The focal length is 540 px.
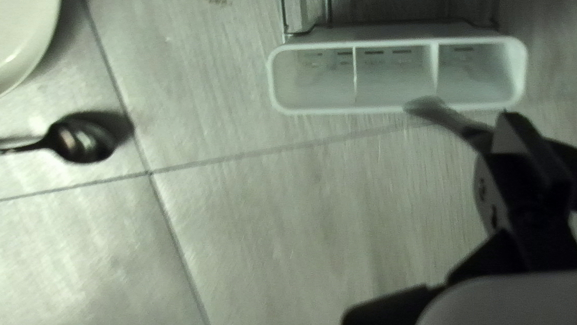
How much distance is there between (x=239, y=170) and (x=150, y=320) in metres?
0.182

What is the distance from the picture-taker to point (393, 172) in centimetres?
42.7

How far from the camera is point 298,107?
1.017 feet

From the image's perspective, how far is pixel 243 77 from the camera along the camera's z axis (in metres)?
0.410

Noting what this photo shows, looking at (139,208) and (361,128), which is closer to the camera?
(361,128)

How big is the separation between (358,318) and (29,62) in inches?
15.32

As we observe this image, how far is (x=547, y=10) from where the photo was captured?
35.8 cm

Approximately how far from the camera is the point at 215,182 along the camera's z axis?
451 mm

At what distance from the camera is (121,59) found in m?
0.416

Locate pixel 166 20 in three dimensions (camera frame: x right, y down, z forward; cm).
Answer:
(-8.7, -10.2, 39.9)

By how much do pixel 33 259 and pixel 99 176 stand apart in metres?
0.111

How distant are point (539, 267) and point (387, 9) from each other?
30.4cm

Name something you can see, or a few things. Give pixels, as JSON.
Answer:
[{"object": "knife", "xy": [449, 118]}]

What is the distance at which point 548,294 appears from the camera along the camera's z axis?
77 millimetres

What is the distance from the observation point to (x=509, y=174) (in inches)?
5.24

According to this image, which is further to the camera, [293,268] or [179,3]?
[293,268]

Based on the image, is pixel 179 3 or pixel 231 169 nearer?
pixel 179 3

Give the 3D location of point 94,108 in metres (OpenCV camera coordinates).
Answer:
(-0.149, -0.042, 0.437)
